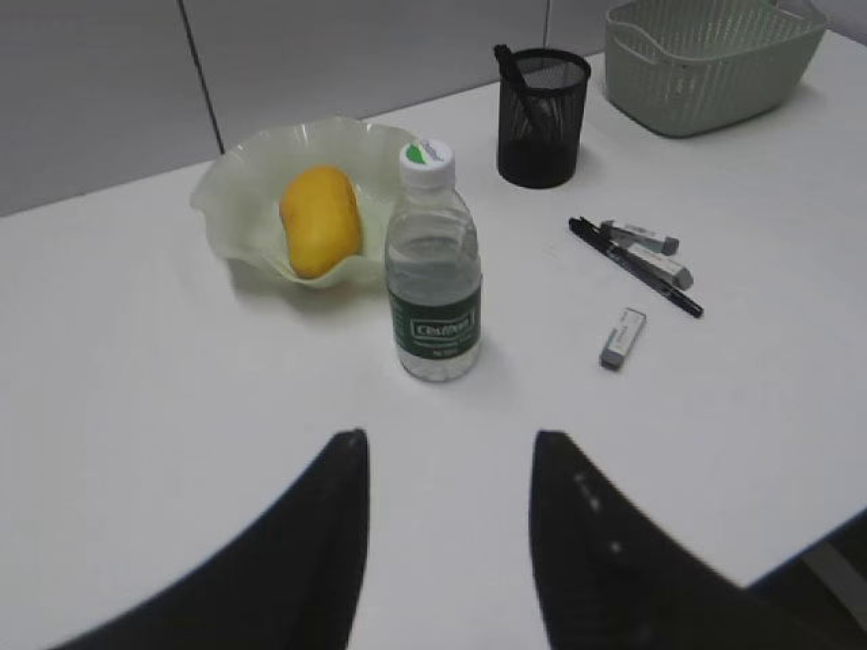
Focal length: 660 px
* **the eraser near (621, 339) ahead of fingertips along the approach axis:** 34 centimetres
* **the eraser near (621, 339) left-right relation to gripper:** right
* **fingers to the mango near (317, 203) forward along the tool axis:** 42 centimetres
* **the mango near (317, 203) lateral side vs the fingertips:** left
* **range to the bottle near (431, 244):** 39 centimetres
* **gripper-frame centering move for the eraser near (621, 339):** right: 13 centimetres and down: 12 centimetres
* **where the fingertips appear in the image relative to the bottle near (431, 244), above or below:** below
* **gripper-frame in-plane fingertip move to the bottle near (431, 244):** left: 1 centimetre and down: 3 centimetres
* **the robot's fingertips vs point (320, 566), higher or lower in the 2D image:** higher
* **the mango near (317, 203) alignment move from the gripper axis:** left: 10 centimetres and down: 4 centimetres
